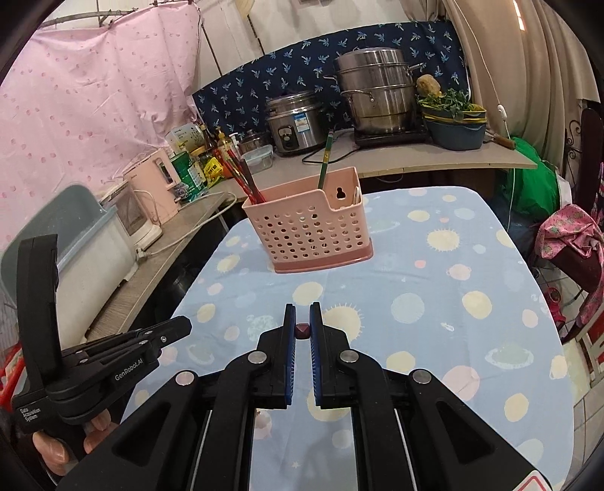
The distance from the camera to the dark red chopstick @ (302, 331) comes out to 11.6cm.
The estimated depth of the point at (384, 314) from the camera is 29.5cm.
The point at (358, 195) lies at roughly 35.3cm from the camera.
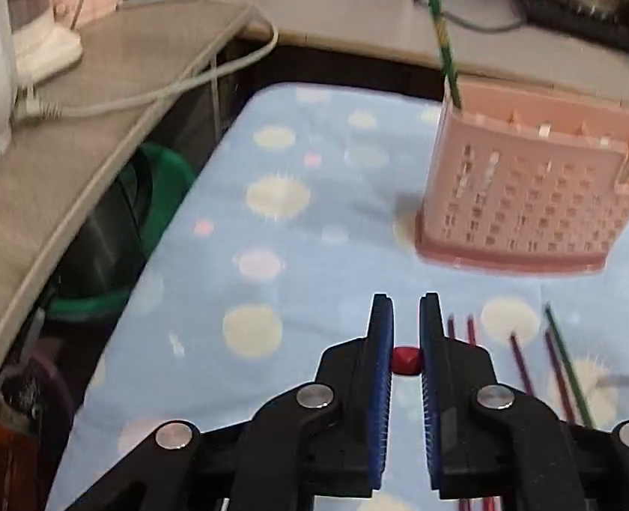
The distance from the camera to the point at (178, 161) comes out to 70.0cm.
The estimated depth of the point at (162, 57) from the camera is 47.0cm.
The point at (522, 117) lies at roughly 32.8cm from the camera.
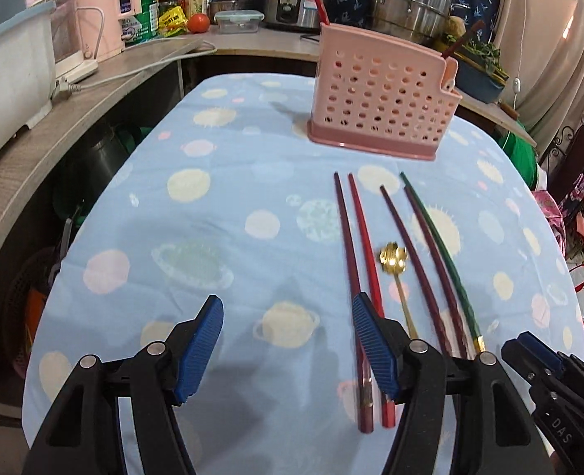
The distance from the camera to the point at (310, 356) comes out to 15.5cm.
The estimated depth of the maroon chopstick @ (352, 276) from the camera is 19.2cm.
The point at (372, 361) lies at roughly 8.9cm from the camera.
